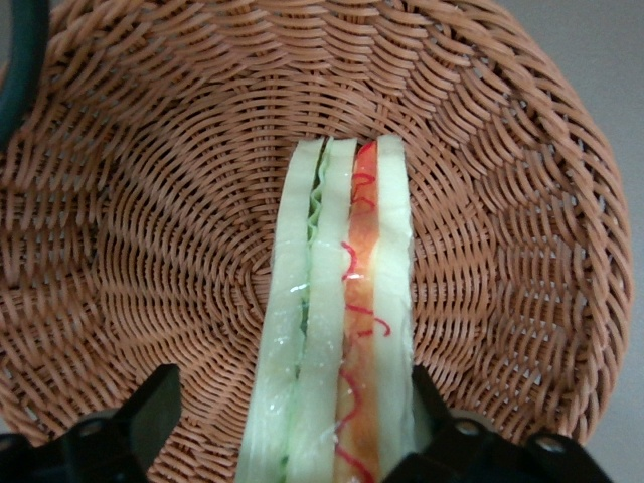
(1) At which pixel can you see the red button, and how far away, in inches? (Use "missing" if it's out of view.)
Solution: missing
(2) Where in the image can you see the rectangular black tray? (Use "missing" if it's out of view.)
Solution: missing
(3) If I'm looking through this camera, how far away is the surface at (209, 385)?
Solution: 9.0in
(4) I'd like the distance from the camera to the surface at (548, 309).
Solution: 7.0in
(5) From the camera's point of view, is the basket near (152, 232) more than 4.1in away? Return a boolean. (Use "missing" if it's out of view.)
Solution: true
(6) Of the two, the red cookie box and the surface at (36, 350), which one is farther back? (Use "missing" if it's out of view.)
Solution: missing
